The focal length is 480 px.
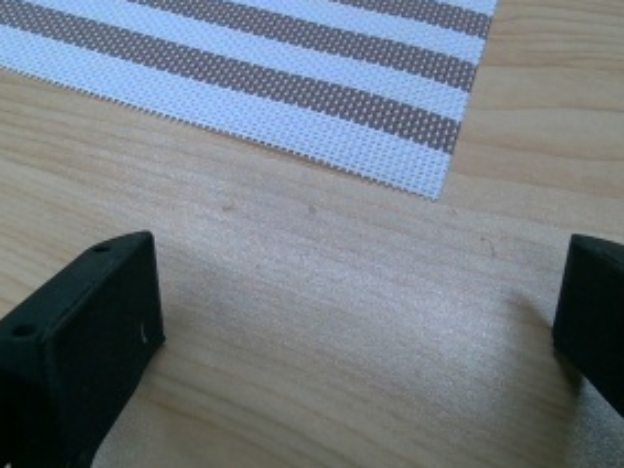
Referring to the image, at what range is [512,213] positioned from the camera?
0.116 metres

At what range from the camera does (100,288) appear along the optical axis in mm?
68

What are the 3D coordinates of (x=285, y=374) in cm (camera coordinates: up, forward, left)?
(-2.9, 9.9, 0.5)

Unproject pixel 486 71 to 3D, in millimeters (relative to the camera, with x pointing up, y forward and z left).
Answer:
(47, 137, -50)

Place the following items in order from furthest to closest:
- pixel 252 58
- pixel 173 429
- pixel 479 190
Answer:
1. pixel 252 58
2. pixel 479 190
3. pixel 173 429

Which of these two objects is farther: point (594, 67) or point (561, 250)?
point (594, 67)

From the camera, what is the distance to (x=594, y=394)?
0.097 meters

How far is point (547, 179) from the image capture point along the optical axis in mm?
120

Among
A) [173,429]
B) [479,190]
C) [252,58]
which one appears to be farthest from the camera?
[252,58]

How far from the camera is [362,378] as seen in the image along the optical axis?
0.322 feet

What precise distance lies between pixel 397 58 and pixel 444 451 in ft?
0.341

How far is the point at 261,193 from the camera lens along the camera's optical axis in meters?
0.118

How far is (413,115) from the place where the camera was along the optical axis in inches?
5.07

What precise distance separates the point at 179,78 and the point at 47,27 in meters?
0.048

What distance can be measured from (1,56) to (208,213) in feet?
0.278

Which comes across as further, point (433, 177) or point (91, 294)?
point (433, 177)

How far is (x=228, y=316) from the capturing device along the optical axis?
104 millimetres

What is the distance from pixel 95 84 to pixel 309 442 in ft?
0.360

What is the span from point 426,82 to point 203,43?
66 millimetres

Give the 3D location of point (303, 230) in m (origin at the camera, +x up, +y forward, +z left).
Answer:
(0.001, 0.113, 0.002)

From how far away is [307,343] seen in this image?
101 millimetres

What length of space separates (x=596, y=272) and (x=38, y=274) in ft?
0.369

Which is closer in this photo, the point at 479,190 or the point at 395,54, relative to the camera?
the point at 479,190
